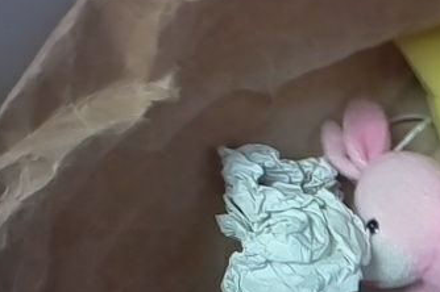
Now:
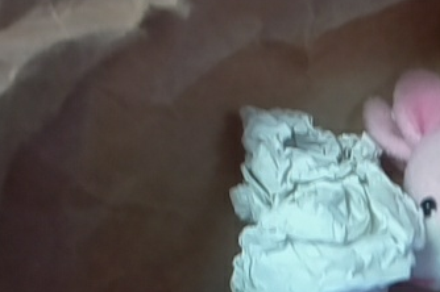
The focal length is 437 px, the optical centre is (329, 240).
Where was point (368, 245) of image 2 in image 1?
[327, 266]
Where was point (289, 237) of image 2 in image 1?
[268, 260]
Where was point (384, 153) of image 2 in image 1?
[338, 174]
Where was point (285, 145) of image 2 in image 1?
[259, 183]
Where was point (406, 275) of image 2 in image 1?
[356, 289]
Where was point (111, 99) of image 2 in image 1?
[116, 155]
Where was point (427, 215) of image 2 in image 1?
[372, 232]
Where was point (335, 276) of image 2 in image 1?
out of view
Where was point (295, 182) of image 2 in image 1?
[269, 211]
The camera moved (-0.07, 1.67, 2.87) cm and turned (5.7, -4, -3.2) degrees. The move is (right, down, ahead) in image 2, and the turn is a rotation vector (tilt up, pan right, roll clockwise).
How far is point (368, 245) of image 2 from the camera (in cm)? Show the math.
Match in image 1: (327, 266)
Lens distortion: small
With the camera's turn undone = (327, 266) rotated by (-5.7, 4, 3.2) degrees = (355, 311)
Disparity in y = 311 − 245 = 66 px
Pixels from centre = 311 − 240 = 71 px
Depth = (focal length × move down − pixels from centre × move ahead) / disparity = (437 × 1.67 − 71 × 2.87) / 66 = (729.79 − 203.77) / 66 = 526.02 / 66 = 8.0 cm
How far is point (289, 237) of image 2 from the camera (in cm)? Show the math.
Match in image 1: (268, 260)
Lens distortion: small
With the camera's turn undone = (268, 260) rotated by (-5.7, 4, 3.2) degrees = (296, 301)
Disparity in y = 301 − 237 = 64 px
Pixels from centre = 301 − 240 = 61 px
Depth = (focal length × move down − pixels from centre × move ahead) / disparity = (437 × 1.67 − 61 × 2.87) / 64 = (729.79 − 175.07) / 64 = 554.72 / 64 = 8.7 cm
